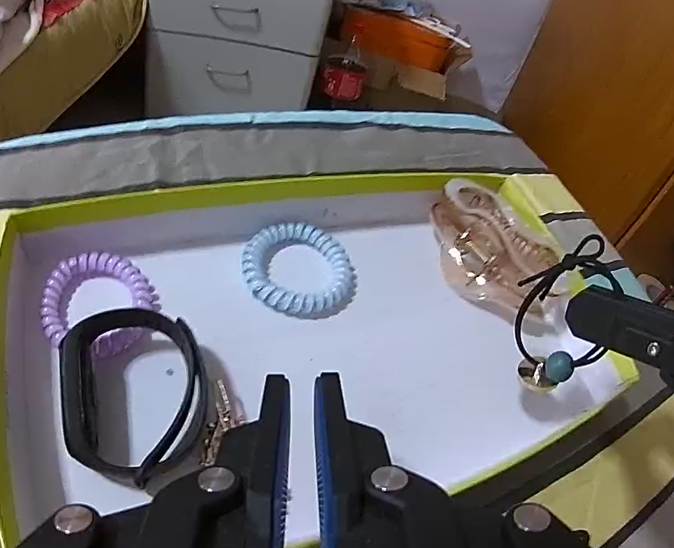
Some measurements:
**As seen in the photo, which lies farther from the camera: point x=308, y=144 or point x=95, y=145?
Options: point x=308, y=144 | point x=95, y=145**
point x=308, y=144

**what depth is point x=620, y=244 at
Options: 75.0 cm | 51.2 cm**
75.0 cm

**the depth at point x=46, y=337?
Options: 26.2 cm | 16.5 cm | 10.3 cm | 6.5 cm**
16.5 cm

